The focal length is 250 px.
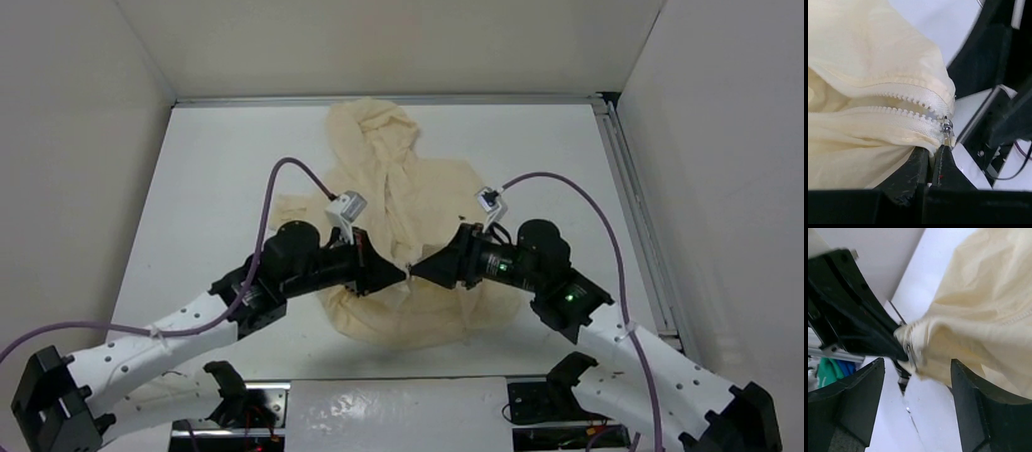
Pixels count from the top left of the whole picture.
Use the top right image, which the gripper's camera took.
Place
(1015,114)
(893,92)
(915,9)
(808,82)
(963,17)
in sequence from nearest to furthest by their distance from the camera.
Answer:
(1015,114), (893,92), (808,82), (915,9), (963,17)

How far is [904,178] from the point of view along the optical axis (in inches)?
3.61

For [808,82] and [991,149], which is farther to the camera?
[991,149]

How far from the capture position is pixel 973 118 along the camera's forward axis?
1.610 feet

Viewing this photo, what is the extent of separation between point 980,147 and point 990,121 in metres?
0.066

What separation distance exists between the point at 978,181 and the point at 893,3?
352mm

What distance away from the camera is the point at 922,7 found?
1.580 ft

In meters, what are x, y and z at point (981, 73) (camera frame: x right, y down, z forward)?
(0.049, -0.030, 0.194)

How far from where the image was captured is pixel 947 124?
0.149 meters

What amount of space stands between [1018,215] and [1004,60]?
189 millimetres

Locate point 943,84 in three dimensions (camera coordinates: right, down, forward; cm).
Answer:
(1.5, -1.7, 15.4)

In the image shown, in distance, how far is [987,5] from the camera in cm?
18.3

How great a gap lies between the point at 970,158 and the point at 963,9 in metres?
0.339

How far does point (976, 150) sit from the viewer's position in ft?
1.524

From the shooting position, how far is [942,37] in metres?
0.494

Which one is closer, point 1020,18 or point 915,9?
point 1020,18

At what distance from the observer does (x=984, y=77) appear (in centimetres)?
19.7
